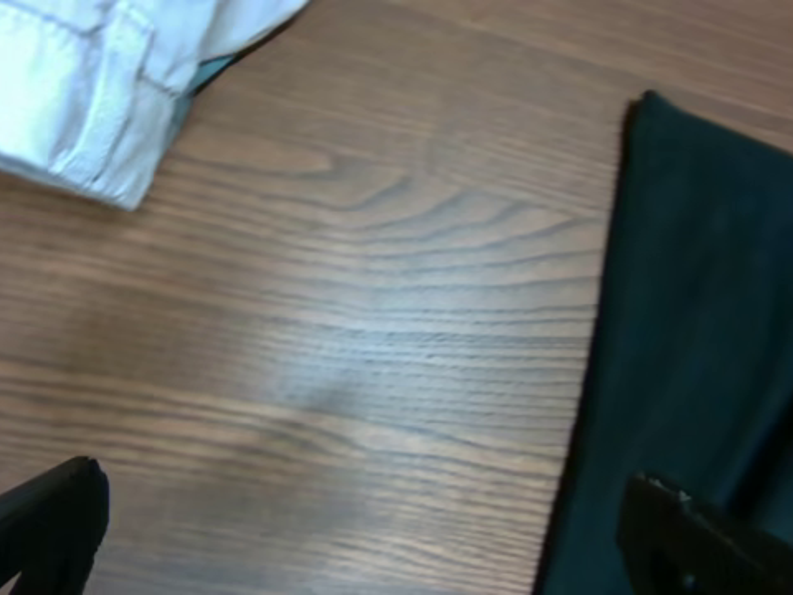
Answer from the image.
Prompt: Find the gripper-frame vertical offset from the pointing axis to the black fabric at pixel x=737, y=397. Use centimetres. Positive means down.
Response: 10

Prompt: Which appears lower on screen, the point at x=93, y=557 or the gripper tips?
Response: the point at x=93, y=557

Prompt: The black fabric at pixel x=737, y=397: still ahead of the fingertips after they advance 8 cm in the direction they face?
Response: yes

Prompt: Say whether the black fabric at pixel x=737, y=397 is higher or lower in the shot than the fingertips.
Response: higher

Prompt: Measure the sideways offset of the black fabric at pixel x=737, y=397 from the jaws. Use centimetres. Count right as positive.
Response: 20

